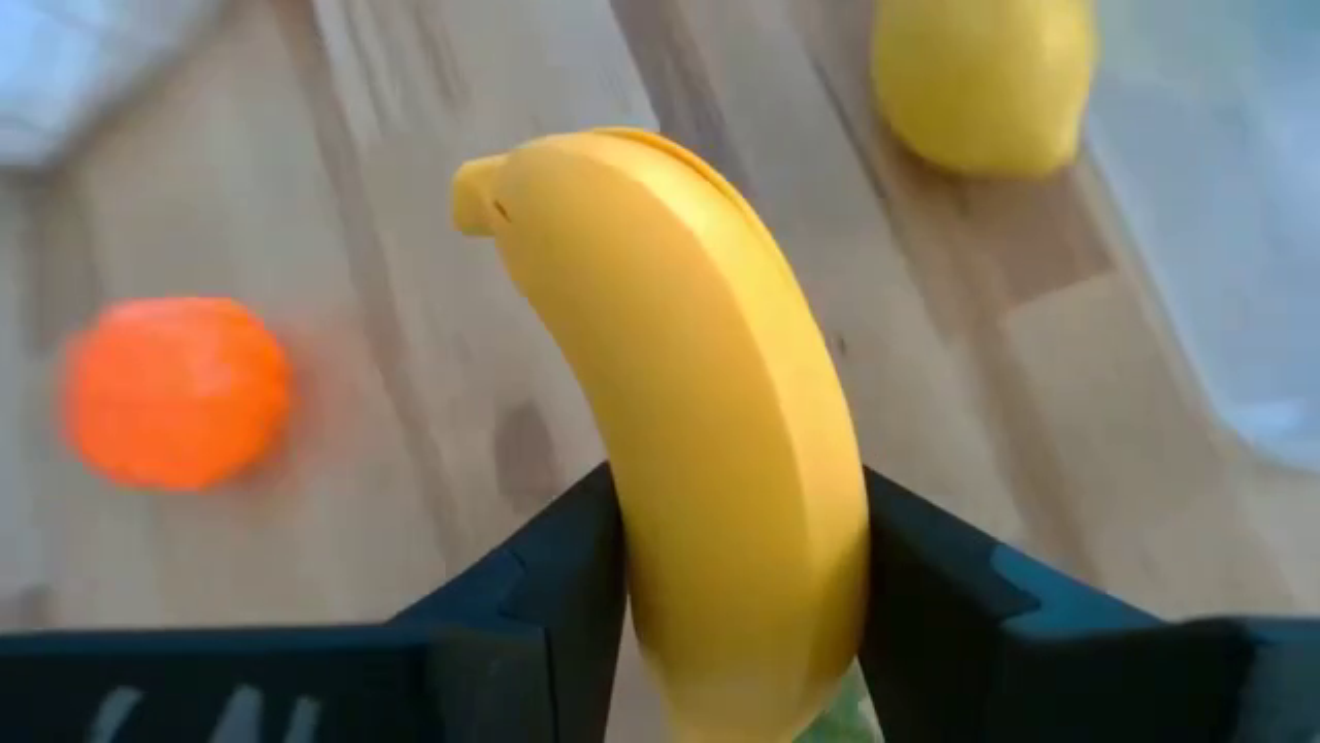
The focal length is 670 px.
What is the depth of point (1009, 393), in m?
0.16
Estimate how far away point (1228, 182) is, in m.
0.16
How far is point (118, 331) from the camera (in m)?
0.17
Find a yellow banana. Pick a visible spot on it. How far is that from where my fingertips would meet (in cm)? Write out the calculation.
Where the fingertips would meet: at (735, 486), depth ≈ 10.9 cm
Yellow banana: at (644, 261), depth ≈ 8.0 cm
Forward = object depth − fingertip depth = 8.0 − 10.9 = -2.9 cm
Right of the fingertips ≈ -1.4 cm
Down from the fingertips ≈ -3.2 cm
Straight-line distance = √(forward² + right² + down²) = √((-2.9)² + (-1.4)² + (-3.2)²) = 4.5 cm
